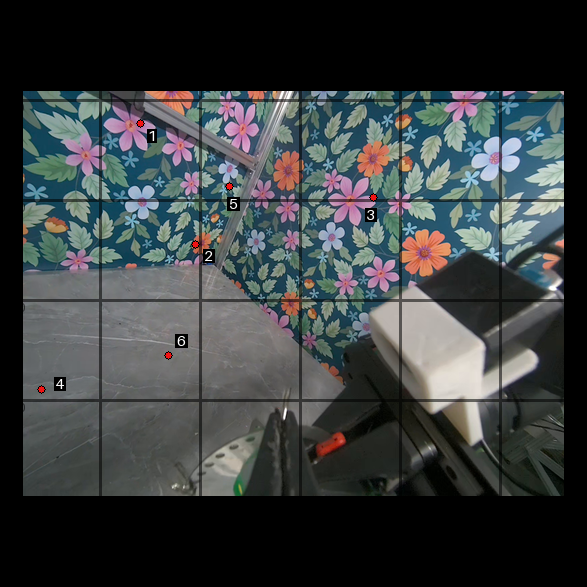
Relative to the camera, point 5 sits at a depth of 31.9 inches.
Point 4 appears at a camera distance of 12.8 inches.
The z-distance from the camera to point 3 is 27.1 inches.
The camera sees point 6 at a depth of 19.2 inches.
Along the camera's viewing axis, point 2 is 32.8 inches out.
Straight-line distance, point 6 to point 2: 18.4 inches.
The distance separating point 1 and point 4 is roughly 21.0 inches.
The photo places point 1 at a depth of 19.9 inches.
